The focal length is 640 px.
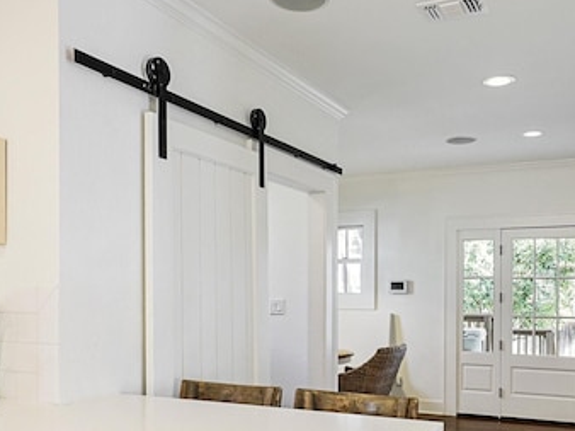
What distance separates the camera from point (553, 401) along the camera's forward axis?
19.7ft

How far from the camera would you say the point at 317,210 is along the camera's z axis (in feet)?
14.0

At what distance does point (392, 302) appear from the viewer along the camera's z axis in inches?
272

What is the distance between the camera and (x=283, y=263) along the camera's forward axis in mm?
4429

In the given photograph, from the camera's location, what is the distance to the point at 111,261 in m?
2.57

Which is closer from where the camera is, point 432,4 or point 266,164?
point 432,4

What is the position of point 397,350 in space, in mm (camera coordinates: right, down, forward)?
(904, 1104, 5101)

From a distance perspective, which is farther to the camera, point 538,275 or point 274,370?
point 538,275

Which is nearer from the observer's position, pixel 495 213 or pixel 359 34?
pixel 359 34

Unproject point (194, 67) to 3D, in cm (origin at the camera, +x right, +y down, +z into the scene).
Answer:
(-42, -68, 311)

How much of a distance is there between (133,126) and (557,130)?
364 centimetres

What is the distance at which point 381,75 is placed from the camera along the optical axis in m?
3.87

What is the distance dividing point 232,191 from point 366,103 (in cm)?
157

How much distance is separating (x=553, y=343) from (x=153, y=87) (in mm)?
4905

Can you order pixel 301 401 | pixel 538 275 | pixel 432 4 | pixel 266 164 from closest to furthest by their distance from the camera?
pixel 301 401, pixel 432 4, pixel 266 164, pixel 538 275

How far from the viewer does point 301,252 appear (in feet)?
14.2

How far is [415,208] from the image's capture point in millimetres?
6899

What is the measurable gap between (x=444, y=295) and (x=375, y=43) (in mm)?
3857

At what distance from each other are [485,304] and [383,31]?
402 centimetres

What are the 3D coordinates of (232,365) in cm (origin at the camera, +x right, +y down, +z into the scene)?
(-27, 74, 314)

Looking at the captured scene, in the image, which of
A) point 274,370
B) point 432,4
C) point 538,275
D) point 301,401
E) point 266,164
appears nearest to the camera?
point 301,401

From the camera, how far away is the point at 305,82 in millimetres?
3969

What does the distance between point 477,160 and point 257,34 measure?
363 centimetres
